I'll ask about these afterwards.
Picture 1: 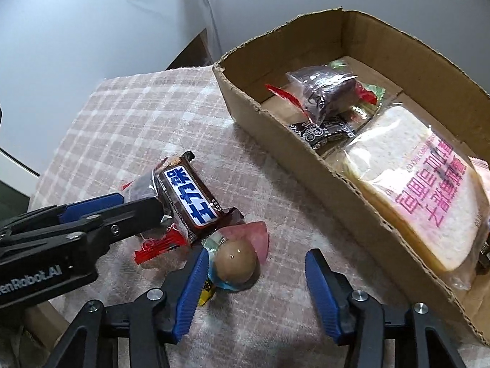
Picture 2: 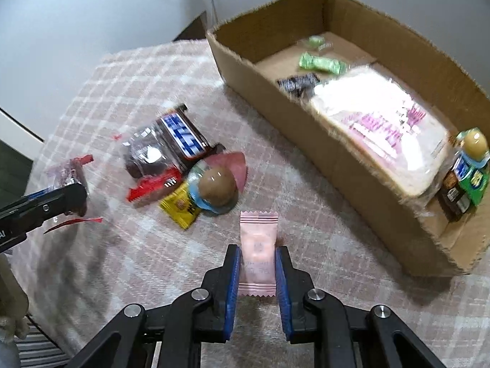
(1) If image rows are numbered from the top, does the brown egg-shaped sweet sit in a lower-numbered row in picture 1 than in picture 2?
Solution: No
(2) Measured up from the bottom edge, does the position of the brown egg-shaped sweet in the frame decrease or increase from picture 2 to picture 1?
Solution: Decrease
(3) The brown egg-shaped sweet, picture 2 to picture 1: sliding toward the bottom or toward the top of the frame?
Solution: Toward the bottom
